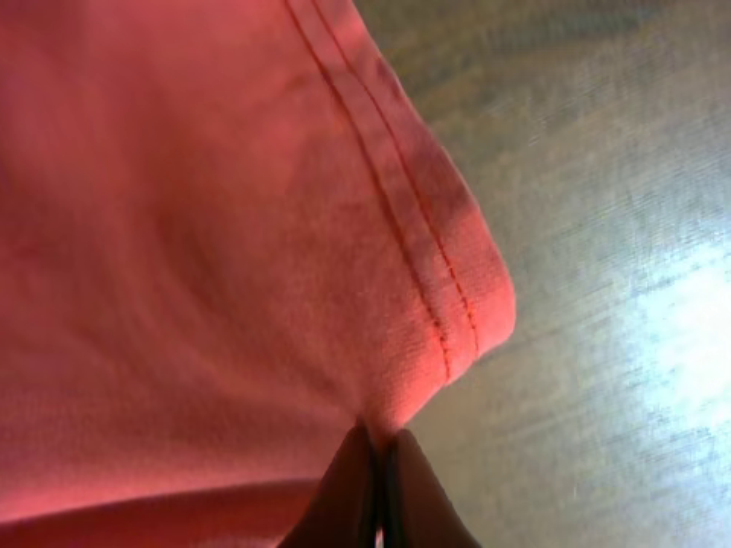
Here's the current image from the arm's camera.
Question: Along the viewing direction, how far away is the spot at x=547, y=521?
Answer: 17.4 centimeters

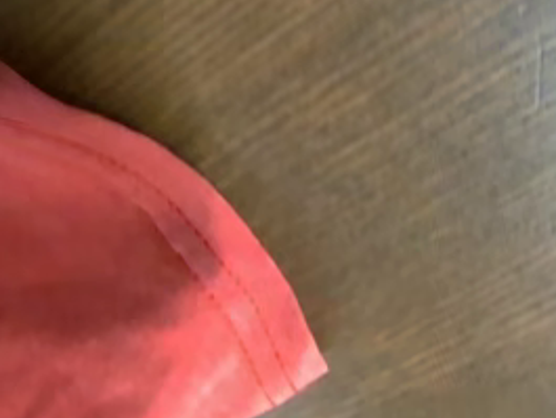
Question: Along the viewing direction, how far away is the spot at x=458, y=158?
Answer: 13.7 centimeters

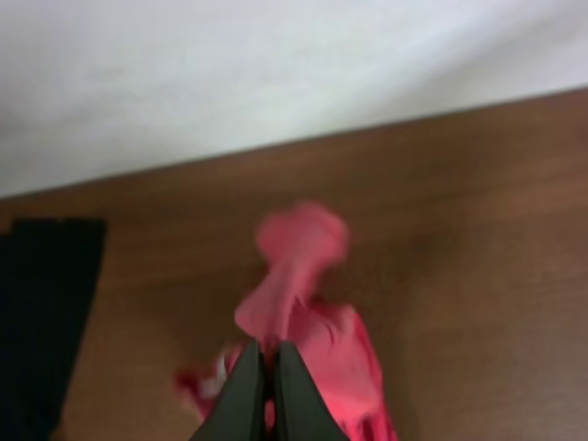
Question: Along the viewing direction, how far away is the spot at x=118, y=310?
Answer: 44.9 centimeters

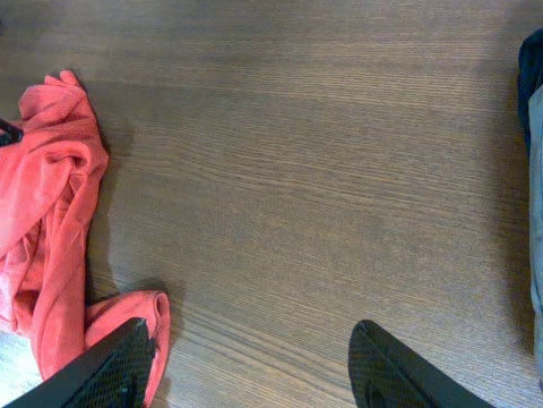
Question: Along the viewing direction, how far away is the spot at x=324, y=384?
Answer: 33.4 centimeters

